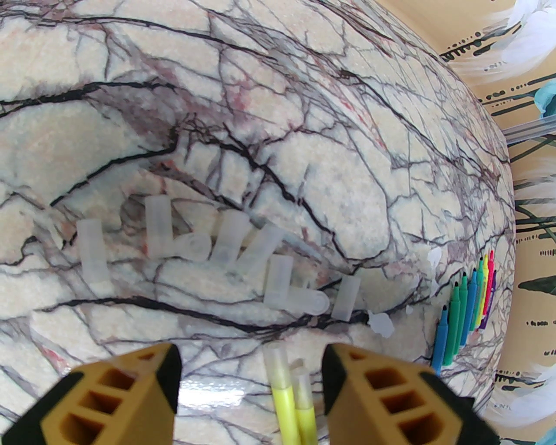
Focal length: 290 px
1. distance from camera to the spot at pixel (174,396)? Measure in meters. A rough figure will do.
0.08 m
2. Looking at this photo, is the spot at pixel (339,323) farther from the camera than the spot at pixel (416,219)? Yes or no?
no
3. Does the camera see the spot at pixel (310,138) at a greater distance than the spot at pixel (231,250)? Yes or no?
yes
